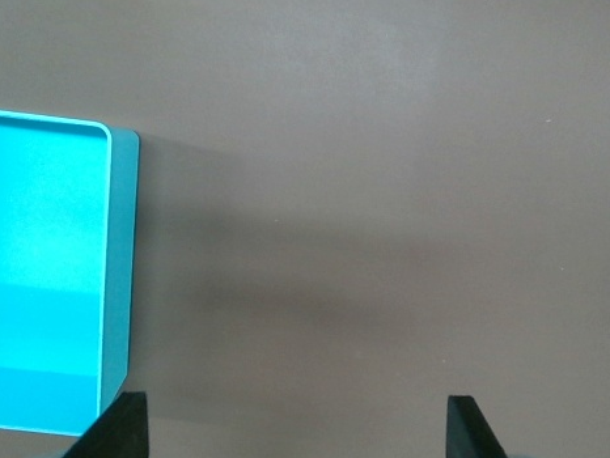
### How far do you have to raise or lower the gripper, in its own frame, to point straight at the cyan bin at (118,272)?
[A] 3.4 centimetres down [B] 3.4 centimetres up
A

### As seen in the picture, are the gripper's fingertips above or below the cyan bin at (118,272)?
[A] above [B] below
B

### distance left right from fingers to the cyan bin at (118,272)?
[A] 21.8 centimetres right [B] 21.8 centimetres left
B

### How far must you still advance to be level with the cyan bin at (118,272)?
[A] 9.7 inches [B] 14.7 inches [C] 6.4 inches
B

